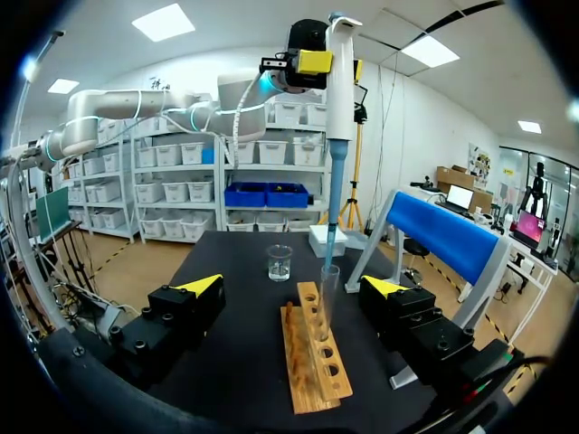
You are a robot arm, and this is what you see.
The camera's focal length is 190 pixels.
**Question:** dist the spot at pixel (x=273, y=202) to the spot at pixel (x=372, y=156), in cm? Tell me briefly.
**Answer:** I'd say 157 centimetres.

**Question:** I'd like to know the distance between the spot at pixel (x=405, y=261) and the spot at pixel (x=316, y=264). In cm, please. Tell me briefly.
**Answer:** The distance is about 188 centimetres.

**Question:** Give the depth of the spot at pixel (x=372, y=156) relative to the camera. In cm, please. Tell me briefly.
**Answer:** Approximately 244 centimetres.

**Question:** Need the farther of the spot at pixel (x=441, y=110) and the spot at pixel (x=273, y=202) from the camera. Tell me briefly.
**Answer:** The spot at pixel (x=441, y=110) is the more distant one.

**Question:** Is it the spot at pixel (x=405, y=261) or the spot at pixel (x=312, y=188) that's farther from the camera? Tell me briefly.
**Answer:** The spot at pixel (x=312, y=188) lies farther out.

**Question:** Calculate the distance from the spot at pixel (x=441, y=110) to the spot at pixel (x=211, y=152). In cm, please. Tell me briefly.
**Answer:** About 370 centimetres, straight-line.

